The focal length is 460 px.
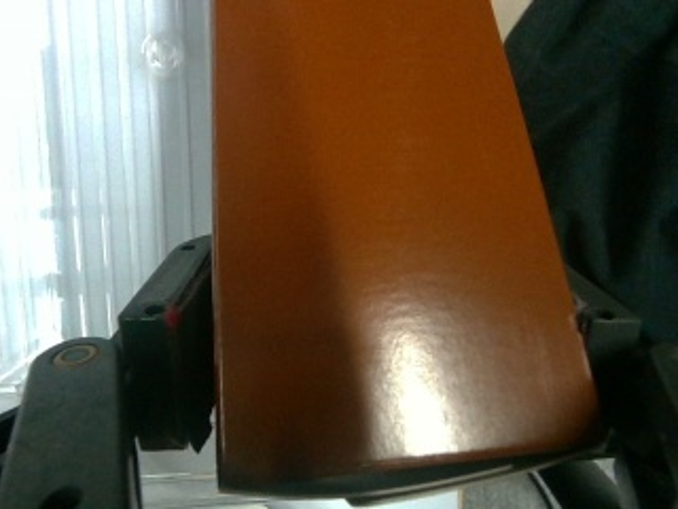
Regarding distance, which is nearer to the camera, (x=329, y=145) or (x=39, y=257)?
(x=329, y=145)

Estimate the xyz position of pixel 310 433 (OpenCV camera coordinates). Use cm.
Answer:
(-0.4, 2.6, 6.6)

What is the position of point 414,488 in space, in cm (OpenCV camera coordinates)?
(1.1, 3.5, 6.9)

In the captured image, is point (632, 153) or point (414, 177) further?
point (632, 153)

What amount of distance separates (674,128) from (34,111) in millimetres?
310

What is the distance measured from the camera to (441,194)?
3.10 inches

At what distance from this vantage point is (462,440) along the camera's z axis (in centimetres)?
6.8

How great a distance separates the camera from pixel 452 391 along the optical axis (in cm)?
7.0

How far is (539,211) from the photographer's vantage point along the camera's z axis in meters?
0.08

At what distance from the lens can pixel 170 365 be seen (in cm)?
7.1

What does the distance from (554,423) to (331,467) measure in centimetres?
3.4

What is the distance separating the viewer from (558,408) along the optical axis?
0.233 feet

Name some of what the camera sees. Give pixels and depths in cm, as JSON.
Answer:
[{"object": "glossy orange-brown board", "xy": [384, 244], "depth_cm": 7.5}]

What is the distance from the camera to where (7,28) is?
6.25 inches

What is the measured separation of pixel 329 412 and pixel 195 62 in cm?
15.1

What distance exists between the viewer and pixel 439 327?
0.07 m
